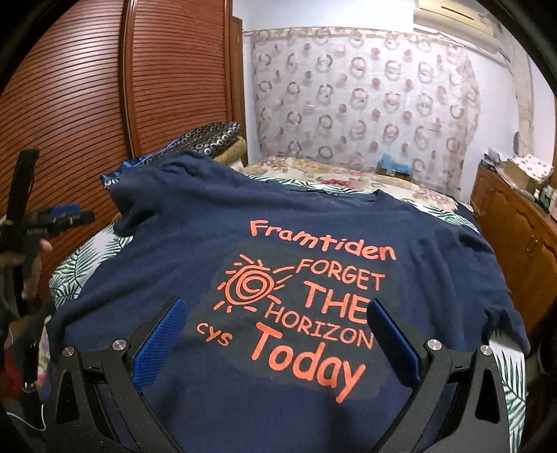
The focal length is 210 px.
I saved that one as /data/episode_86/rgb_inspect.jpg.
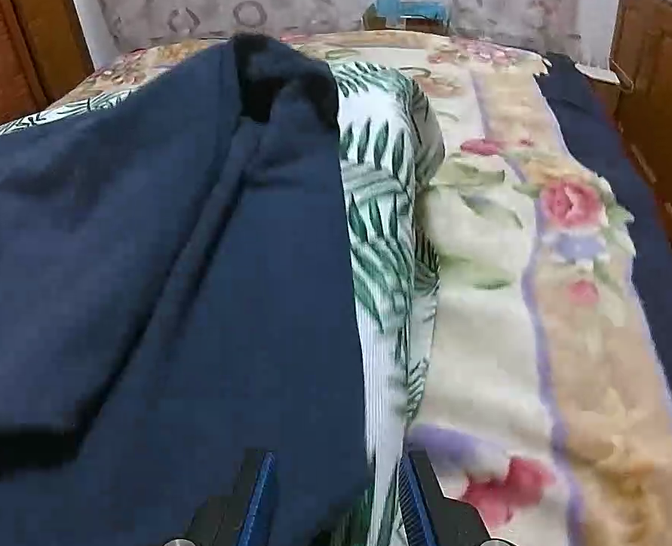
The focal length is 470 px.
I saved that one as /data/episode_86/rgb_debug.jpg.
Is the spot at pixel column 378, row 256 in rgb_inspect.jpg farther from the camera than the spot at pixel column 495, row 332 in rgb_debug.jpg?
No
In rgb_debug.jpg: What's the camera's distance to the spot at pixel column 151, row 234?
19.0 centimeters
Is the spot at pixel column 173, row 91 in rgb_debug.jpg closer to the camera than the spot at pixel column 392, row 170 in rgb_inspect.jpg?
Yes
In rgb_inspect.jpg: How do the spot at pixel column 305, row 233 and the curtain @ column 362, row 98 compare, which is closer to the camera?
The spot at pixel column 305, row 233
